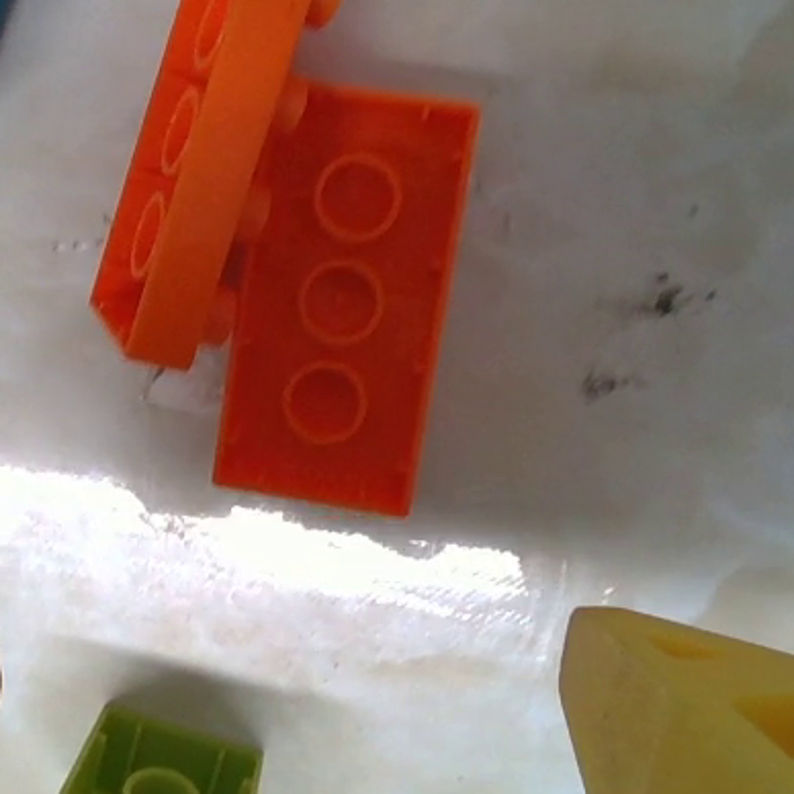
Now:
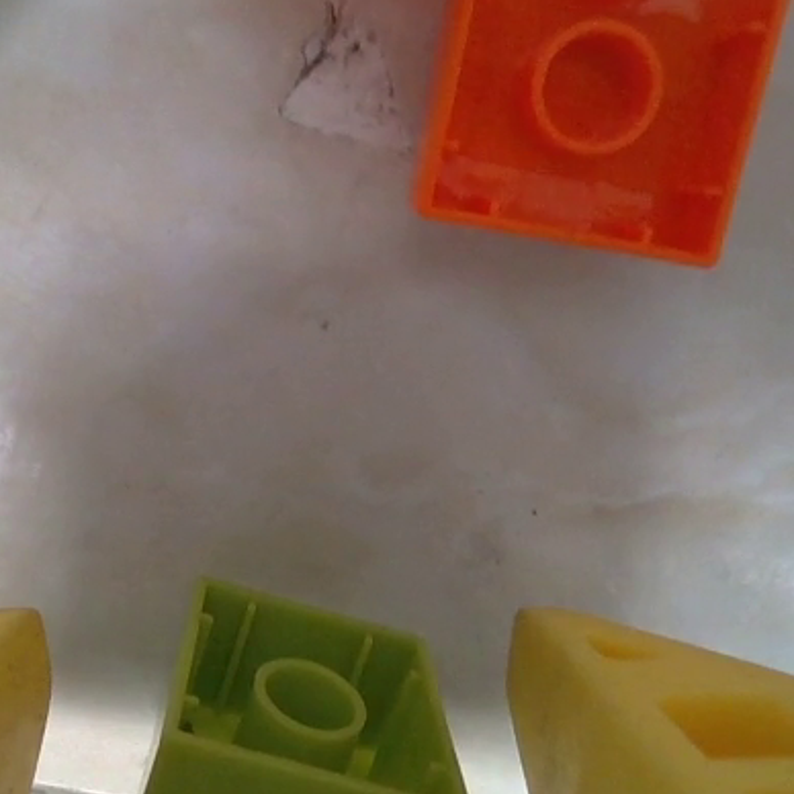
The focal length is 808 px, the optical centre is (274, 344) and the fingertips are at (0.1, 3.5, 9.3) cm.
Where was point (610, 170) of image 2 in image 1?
[338, 455]
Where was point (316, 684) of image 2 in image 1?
[169, 787]
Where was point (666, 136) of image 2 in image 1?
[371, 433]
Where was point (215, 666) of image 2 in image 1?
[116, 769]
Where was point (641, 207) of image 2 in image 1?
[358, 479]
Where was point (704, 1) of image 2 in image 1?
[389, 349]
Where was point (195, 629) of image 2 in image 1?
[89, 746]
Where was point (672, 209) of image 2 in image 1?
[377, 481]
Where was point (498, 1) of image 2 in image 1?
[258, 352]
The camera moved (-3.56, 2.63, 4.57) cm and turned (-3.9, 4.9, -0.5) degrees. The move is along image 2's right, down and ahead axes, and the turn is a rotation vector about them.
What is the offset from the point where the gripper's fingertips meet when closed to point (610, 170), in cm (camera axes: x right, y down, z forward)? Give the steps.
Match in image 1: (338, 455)
Lens distortion: small
Corrected for the turn = (338, 455) rotated by (3.9, -4.9, 0.5) degrees = (268, 399)
Disparity in x = 268 - 610 = -342 px
Pixels from centre = 268 - 274 = -6 px
Depth = (focal length * move right - pixels from centre * move ahead) / disparity = (808 * (-3.56) - (-6) * 4.57) / (-342) = (-2876.48 - (-27.42)) / (-342) = -2849.06 / (-342) = 8.3 cm
Right of the camera = (x - centre x) * depth / focal length = (610 - 274) * 8.3 / 808 = 3.5 cm
Down from the camera = (y - centre y) * depth / focal length = (170 - 344) * 8.3 / 808 = -1.8 cm
Offset = (right, down, depth) - fingertips = (3.5, -1.8, 8.3) - (0.1, 3.5, 9.3) = (3.4, -5.3, -1.0) cm
Between the fingers? no
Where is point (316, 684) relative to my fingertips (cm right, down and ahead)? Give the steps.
Match in image 1: (169, 787)
Lens distortion: small
Corrected for the turn = (169, 787) rotated by (3.9, -4.9, 0.5) degrees = (99, 723)
Disparity in x = 99 - 316 = -217 px
Pixels from centre = 99 - 274 = -175 px
Depth = (focal length * move right - pixels from centre * move ahead) / disparity = (808 * (-3.56) - (-175) * 4.57) / (-217) = (-2876.48 - (-799.75)) / (-217) = -2076.73 / (-217) = 9.6 cm
Right of the camera = (x - centre x) * depth / focal length = (316 - 274) * 9.6 / 808 = 0.5 cm
Down from the camera = (y - centre y) * depth / focal length = (684 - 344) * 9.6 / 808 = 4.0 cm
Offset = (right, down, depth) - fingertips = (0.5, 4.0, 9.6) - (0.1, 3.5, 9.3) = (0.4, 0.5, 0.3) cm
Between the fingers? yes
